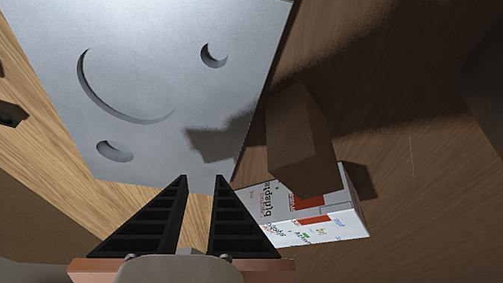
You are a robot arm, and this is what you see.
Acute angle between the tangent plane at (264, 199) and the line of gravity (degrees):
0°
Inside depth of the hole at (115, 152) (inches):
0.4 inches
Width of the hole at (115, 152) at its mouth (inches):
1.0 inches
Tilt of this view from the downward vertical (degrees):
49°
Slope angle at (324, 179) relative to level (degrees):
0°
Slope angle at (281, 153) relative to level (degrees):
90°
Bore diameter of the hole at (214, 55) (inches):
0.5 inches
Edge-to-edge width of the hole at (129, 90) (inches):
1.9 inches
